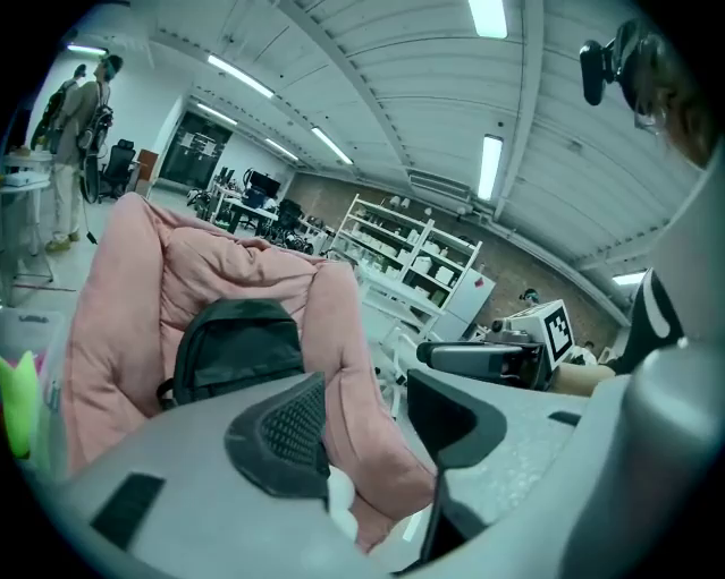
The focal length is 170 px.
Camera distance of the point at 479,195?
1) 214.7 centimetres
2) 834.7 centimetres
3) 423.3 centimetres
1
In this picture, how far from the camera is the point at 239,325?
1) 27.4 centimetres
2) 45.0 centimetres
1
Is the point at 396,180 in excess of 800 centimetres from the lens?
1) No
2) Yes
1
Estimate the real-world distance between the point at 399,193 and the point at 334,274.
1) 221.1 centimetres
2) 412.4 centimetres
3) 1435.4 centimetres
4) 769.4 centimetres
2
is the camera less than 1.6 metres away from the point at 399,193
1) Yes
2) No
2
